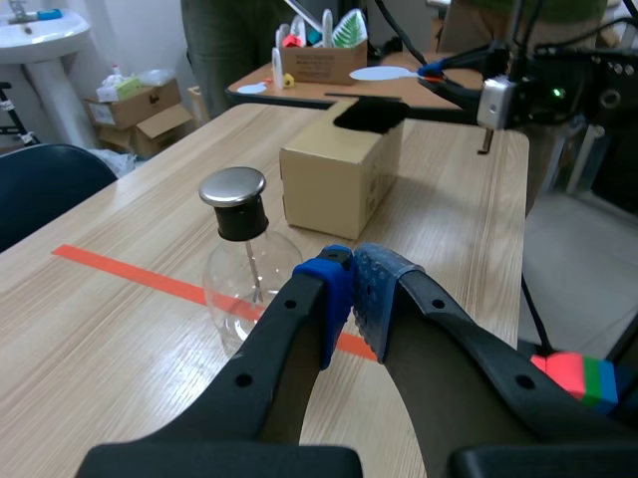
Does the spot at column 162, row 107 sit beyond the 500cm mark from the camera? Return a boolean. False
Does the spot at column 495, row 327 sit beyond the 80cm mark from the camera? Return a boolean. False
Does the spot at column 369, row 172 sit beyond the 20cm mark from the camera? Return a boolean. True
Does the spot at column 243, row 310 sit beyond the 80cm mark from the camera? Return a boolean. False
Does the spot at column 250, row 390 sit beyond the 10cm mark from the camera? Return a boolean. False
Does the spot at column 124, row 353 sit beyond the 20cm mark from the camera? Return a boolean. True
